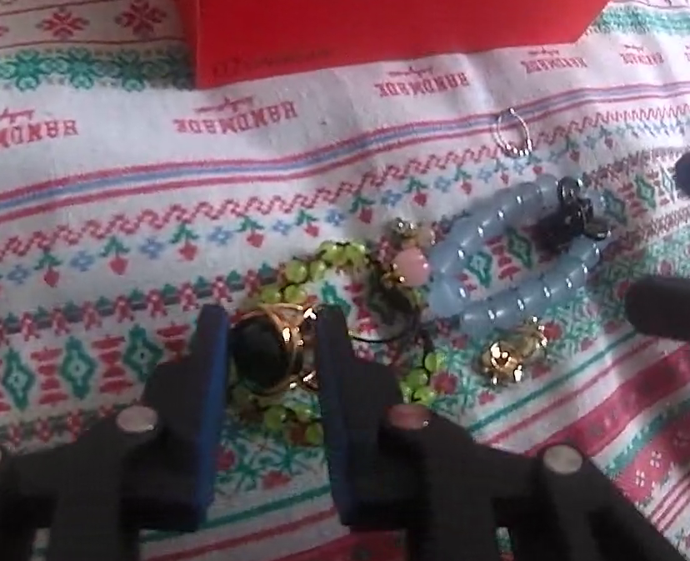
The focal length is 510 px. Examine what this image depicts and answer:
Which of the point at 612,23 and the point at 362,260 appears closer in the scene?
the point at 362,260

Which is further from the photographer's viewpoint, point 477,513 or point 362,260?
point 362,260

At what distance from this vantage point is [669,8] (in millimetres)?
246

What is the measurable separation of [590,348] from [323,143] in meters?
0.114

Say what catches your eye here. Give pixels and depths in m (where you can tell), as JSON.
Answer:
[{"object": "green beaded bracelet", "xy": [290, 270]}, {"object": "pink bead", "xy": [414, 266], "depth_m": 0.153}, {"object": "dark stone", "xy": [269, 349], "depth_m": 0.111}]

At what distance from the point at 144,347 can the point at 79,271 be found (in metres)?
0.027

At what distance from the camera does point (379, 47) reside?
0.538 feet

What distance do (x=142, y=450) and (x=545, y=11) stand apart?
20.0 centimetres

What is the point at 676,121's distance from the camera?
8.49 inches

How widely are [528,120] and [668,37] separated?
0.149 m

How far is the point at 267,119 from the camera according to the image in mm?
156

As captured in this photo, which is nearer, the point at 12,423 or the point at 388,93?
the point at 12,423

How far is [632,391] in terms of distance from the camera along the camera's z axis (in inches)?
6.41

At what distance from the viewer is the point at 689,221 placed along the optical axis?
0.190 meters

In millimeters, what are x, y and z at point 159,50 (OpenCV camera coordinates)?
(-61, -76, 151)

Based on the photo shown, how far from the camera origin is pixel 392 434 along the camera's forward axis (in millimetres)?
82

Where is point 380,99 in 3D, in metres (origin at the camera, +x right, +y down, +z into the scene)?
(0.013, -0.061, 0.168)

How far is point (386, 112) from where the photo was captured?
0.167 m
